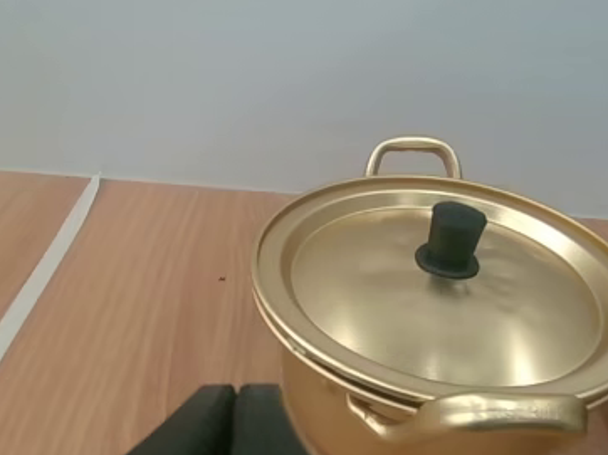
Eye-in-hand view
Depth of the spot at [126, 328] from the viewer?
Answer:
around 34.7 centimetres
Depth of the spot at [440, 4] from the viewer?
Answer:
around 42.8 centimetres
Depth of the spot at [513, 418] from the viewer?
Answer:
around 18.8 centimetres
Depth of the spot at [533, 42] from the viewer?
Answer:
around 43.8 centimetres
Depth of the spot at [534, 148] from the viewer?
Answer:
around 47.4 centimetres
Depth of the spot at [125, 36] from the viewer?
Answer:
around 44.4 centimetres
